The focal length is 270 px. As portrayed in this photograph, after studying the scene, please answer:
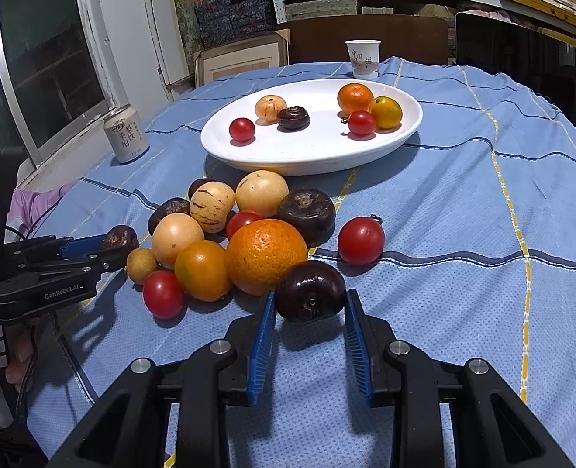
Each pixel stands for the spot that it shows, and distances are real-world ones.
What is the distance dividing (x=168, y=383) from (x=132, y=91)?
160.9 cm

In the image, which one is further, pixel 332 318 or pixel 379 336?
pixel 332 318

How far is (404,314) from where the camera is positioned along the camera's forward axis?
0.434 ft

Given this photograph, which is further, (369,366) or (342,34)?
(342,34)

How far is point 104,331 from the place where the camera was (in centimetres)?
16.0

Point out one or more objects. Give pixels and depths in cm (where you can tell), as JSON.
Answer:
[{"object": "dark purple round fruit", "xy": [310, 290], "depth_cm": 11.1}, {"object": "small tan fruit", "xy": [142, 266], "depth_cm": 17.7}, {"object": "white oval plate", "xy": [309, 156]}, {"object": "large orange", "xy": [267, 257], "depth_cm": 13.5}, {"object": "smaller orange-yellow fruit", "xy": [202, 270], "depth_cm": 14.9}, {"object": "paper cup", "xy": [363, 58], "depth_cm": 44.2}]

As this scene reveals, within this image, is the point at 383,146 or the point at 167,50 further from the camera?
the point at 167,50

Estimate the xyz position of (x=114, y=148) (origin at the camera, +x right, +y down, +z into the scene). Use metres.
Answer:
(-0.297, -0.142, 0.371)

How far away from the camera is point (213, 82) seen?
2.244 feet

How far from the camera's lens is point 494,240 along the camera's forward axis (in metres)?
0.15

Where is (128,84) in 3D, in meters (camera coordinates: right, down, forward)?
(-0.899, -0.809, 1.120)

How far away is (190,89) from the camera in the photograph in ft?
4.95

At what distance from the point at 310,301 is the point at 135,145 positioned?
16.36 inches

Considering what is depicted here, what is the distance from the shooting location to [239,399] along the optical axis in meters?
0.06

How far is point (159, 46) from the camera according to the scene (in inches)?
46.27

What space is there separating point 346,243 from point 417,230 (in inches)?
2.29

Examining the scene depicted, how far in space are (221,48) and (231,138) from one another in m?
1.45

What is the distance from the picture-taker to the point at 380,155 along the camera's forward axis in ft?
0.71
